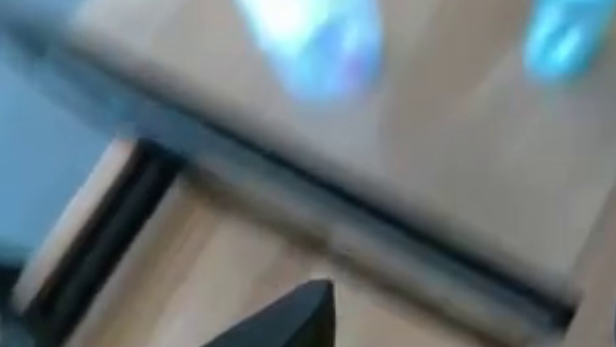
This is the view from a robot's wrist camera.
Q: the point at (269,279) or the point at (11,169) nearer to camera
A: the point at (269,279)
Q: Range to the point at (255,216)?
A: 37.7 centimeters
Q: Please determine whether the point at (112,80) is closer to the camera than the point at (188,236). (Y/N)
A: Y
